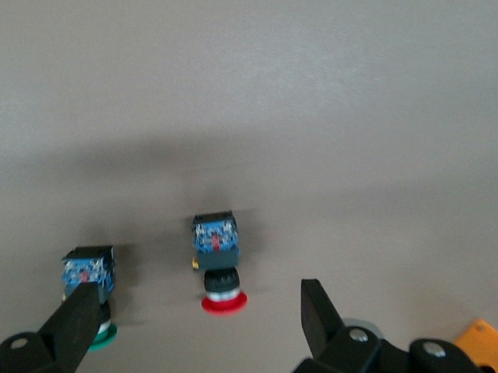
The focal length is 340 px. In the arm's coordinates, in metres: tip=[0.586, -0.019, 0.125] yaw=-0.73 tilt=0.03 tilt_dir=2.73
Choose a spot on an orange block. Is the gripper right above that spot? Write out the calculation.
Orange block: pixel (482, 342)
Where the gripper would land: (212, 216)
Offset right in the image ≈ 0.229 m
Offset up in the image ≈ -0.112 m
Image right, in the arm's axes = (cos(yaw), sin(yaw)) = (cos(-0.73), sin(-0.73)) = (0.745, -0.667)
Image up, in the arm's axes = (-sin(yaw), cos(yaw)) = (0.667, 0.745)
Move = offset right × image right + offset up × image up = 0.229 × (0.745, -0.667) + (-0.112) × (0.667, 0.745) = (0.096, -0.236) m
Target = tip + move = (0.586, -0.019) + (0.096, -0.236) = (0.682, -0.255) m
Distance to move = √(0.096² + (-0.236)²) = 0.255 m
Lined up (within 0.02 m)? 0.255 ≥ 0.02, so no
